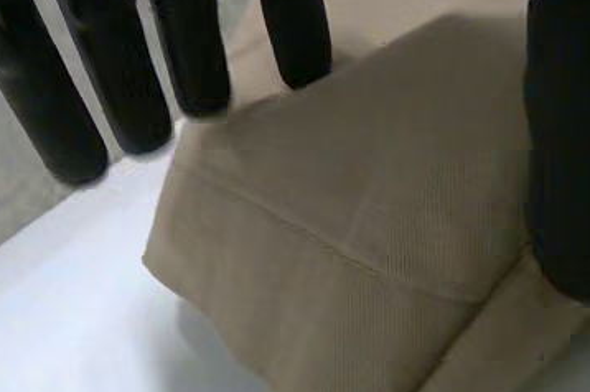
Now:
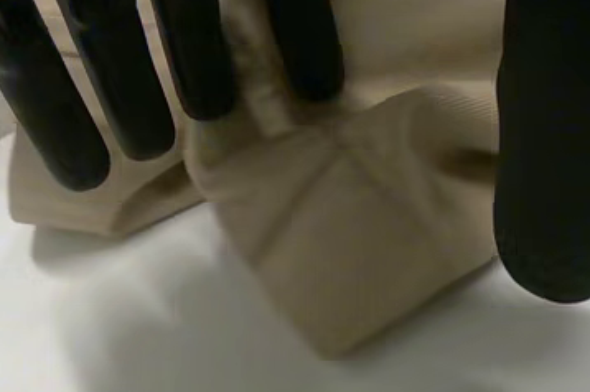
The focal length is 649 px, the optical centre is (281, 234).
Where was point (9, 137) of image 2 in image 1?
hidden
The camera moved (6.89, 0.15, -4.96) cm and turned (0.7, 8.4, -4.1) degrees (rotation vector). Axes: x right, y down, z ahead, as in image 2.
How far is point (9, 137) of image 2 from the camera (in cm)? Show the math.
In image 1: hidden, so can't triangulate
Depth by eye: about 58.3 cm
